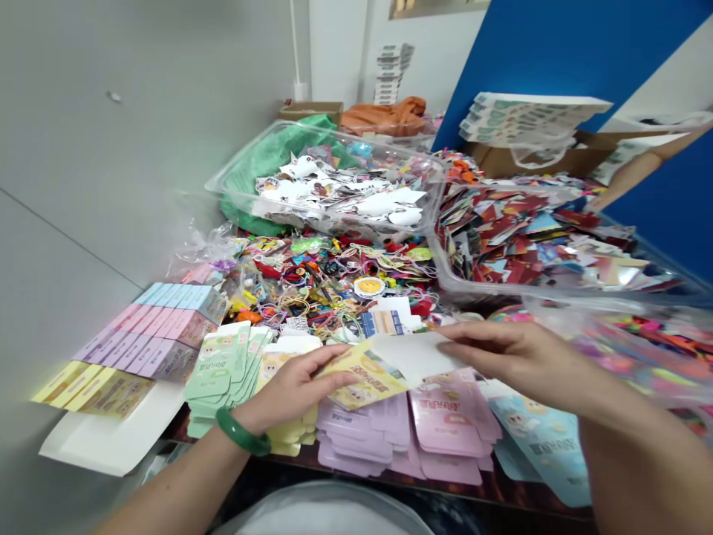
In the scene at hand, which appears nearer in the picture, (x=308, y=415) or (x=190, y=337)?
(x=308, y=415)

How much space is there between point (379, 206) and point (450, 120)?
0.865 meters

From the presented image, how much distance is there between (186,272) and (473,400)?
568 mm

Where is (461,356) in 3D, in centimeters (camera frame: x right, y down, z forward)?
(8.6, 10.2, 22.5)

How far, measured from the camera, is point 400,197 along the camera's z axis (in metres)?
0.547

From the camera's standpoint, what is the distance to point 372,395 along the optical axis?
0.838 ft

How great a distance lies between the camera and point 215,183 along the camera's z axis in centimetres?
41.9

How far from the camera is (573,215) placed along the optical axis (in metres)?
0.618

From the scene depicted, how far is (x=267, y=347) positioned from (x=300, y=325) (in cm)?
7.4

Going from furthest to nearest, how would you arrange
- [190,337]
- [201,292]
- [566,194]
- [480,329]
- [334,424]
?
[566,194]
[201,292]
[190,337]
[334,424]
[480,329]

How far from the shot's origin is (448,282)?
41.5cm

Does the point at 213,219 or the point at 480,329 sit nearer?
the point at 480,329

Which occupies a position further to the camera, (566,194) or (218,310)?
(566,194)

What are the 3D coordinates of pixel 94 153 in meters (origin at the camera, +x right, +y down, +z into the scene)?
(-1.190, -0.707, 0.840)

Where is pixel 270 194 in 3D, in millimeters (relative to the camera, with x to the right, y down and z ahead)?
(-213, -241, 547)

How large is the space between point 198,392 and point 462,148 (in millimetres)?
1412

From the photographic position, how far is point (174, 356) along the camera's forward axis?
11.27 inches

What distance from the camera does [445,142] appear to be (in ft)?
3.717

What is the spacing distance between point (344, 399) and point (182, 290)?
35.5 cm

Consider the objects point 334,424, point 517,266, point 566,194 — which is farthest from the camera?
point 566,194

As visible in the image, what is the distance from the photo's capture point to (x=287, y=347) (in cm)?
34.1

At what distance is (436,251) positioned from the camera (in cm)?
47.1

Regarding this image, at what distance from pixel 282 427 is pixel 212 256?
16.72 inches
